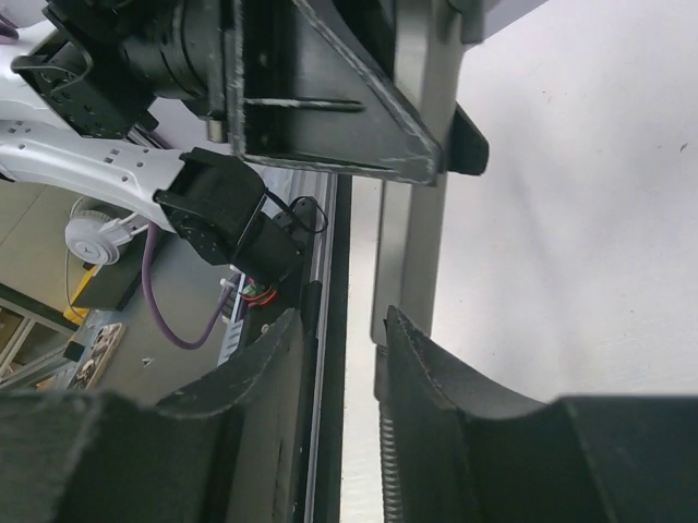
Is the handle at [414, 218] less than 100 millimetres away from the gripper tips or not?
Yes
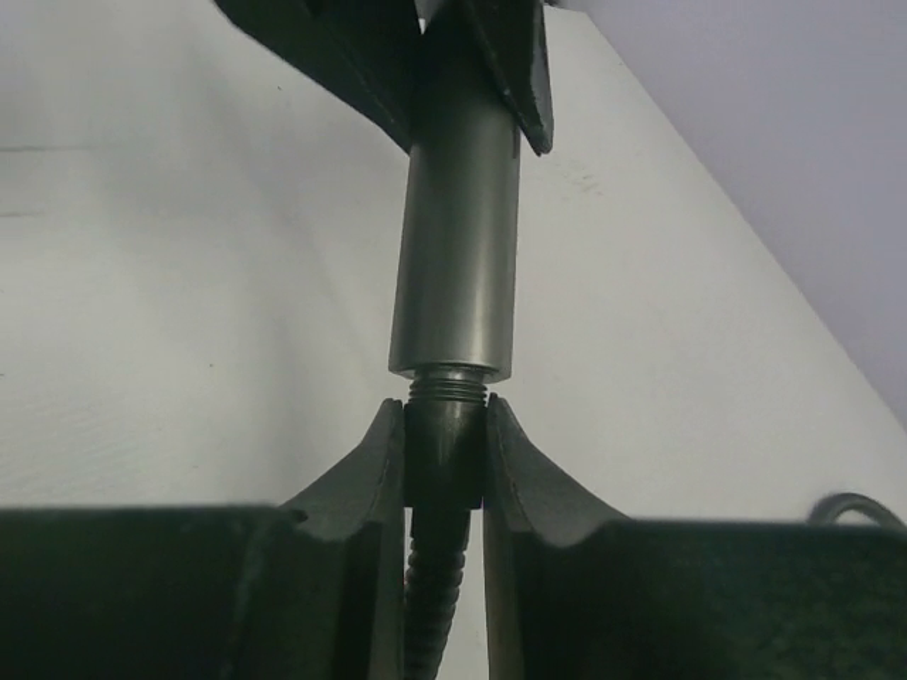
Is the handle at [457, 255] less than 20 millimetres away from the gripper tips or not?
No
